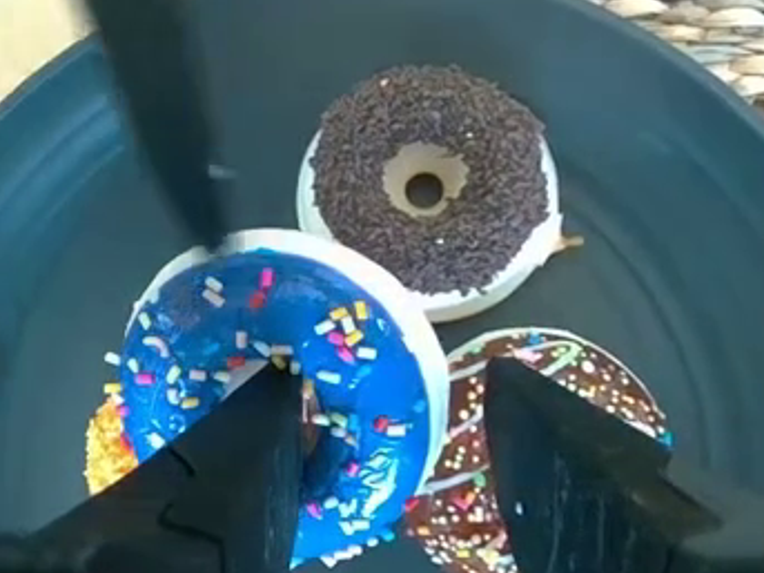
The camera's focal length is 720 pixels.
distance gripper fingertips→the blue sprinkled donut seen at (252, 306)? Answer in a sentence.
The gap from the gripper tips to the blue sprinkled donut seen at (252, 306) is around 0.029 m.
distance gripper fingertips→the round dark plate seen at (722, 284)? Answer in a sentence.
The gap from the gripper tips to the round dark plate seen at (722, 284) is around 0.068 m.
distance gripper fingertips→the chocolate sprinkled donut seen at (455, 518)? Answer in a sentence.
The gap from the gripper tips to the chocolate sprinkled donut seen at (455, 518) is around 0.028 m.
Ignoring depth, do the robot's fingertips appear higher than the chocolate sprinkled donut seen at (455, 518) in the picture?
Yes.
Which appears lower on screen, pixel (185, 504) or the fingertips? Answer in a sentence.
Pixel (185, 504) is lower in the picture.
